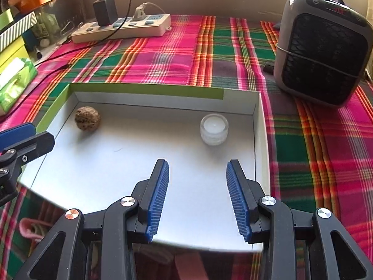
How broad is the white candle located at column 214, row 129?
Options: 2.6 centimeters | 4.8 centimeters
-> 2.6 centimeters
what is distance of the grey fan heater located at column 323, row 50 to the camera
Options: 16.5 centimeters | 25.2 centimeters
-> 16.5 centimeters
the depth at the white candle located at column 214, row 129?
Options: 17.6 centimeters | 11.4 centimeters
-> 17.6 centimeters
